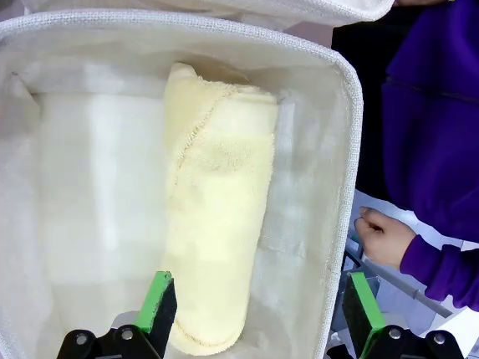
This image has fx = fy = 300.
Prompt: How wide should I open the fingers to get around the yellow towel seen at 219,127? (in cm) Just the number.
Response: 6.8

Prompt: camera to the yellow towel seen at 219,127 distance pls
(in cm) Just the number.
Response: 17.0

